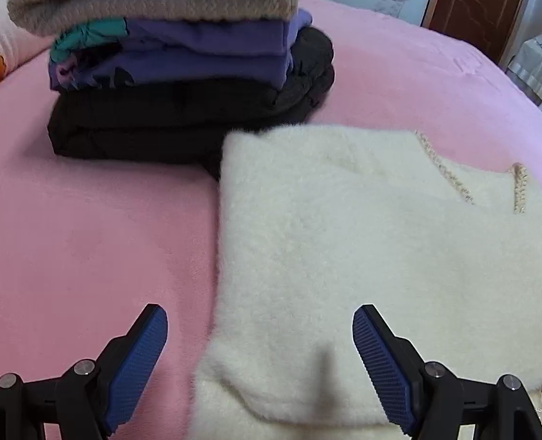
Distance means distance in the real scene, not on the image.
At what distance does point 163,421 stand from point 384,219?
0.684 feet

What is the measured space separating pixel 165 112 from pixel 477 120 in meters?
0.508

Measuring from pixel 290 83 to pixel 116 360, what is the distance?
0.246m

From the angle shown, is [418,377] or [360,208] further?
[360,208]

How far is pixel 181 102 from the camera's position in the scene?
22.2cm

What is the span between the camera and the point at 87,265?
18.0 cm

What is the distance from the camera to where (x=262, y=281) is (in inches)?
6.72

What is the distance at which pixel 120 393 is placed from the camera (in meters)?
0.065

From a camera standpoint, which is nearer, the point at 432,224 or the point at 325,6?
the point at 432,224

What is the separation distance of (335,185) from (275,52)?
11.5 cm

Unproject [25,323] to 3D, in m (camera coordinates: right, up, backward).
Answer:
(-0.172, -0.071, -0.142)

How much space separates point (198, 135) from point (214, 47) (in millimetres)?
75

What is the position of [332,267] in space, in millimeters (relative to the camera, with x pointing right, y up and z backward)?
(40, -30, -187)

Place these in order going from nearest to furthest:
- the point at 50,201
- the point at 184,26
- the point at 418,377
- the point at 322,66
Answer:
1. the point at 418,377
2. the point at 184,26
3. the point at 50,201
4. the point at 322,66

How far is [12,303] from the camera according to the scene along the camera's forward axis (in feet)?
0.487

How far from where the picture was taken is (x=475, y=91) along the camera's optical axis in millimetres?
533

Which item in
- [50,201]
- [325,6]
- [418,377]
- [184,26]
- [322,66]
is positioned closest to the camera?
[418,377]

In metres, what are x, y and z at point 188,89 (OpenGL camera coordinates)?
(-0.067, 0.109, -0.221)

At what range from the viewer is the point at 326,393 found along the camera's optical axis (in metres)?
0.139

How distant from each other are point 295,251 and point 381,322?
0.097 m

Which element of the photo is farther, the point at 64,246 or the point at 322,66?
the point at 322,66

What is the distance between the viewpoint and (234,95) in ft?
0.729

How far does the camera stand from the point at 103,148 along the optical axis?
0.242 m
